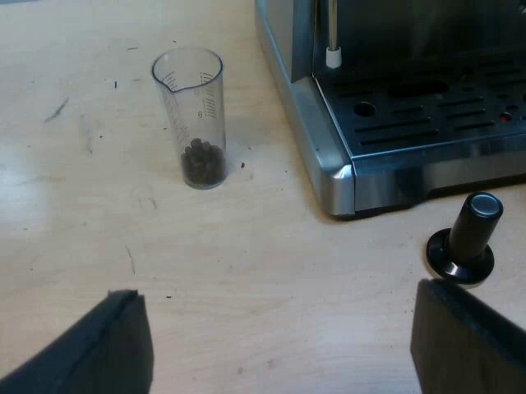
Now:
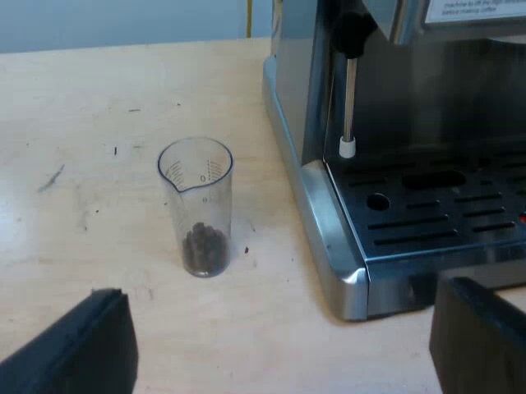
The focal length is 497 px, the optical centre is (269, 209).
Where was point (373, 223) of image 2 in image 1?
[360, 127]
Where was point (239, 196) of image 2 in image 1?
[235, 120]
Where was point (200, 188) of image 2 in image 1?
[193, 88]
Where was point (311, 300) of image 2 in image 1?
[304, 204]
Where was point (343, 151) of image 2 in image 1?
[330, 61]
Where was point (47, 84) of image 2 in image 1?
[48, 29]
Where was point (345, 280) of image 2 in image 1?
[333, 176]
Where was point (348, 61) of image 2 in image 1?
out of view
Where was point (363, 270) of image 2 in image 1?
[349, 166]
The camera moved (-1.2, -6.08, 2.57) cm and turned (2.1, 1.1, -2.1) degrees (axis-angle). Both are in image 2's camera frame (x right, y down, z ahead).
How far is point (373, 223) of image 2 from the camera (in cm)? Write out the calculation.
In image 1: (360, 127)
Lens distortion: small
Corrected for the turn = (360, 127) rotated by (-2.1, -1.1, 2.1) degrees = (352, 149)
Shift in y = 149 - 223 = -74 px
Pixels from centre = 149 - 209 = -60 px
Depth = (focal length * move down - pixels from centre * move ahead) / shift = (497 * (-6.08) - (-60) * 2.57) / (-74) = (-3021.76 - (-154.2)) / (-74) = -2867.56 / (-74) = 38.8 cm
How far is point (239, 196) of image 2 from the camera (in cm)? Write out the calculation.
In image 1: (235, 120)
Lens distortion: small
Corrected for the turn = (235, 120) rotated by (-2.1, -1.1, 2.1) degrees = (229, 137)
Shift in y = 137 - 196 = -59 px
Pixels from centre = 137 - 209 = -72 px
Depth = (focal length * move down - pixels from centre * move ahead) / shift = (497 * (-6.08) - (-72) * 2.57) / (-59) = (-3021.76 - (-185.04)) / (-59) = -2836.72 / (-59) = 48.1 cm
